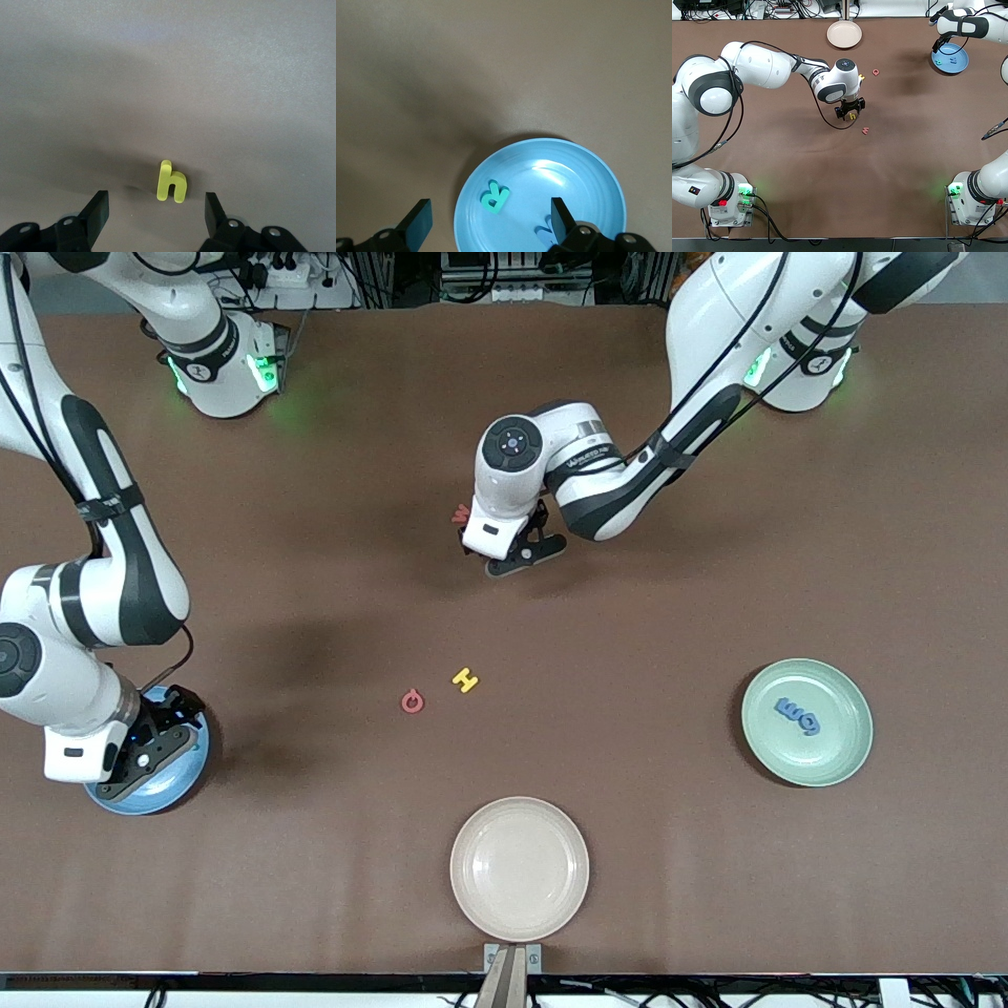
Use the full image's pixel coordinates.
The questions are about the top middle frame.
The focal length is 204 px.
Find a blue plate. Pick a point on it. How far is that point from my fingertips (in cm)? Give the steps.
Where the fingertips would meet: at (491, 200), depth: about 16.4 cm
Blue plate: at (582, 179), depth: about 24.4 cm
Ahead = object depth - fingertip depth = 24.4 - 16.4 = 8.0 cm
Right of the fingertips: about 10.4 cm
Down from the fingertips: about 0.3 cm
Straight-line distance = sqrt(ahead^2 + right^2 + down^2) = sqrt(8.0^2 + 10.4^2 + 0.3^2) = 13.1 cm
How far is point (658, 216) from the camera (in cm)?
26.1
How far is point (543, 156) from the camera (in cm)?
23.7
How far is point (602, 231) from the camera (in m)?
0.25
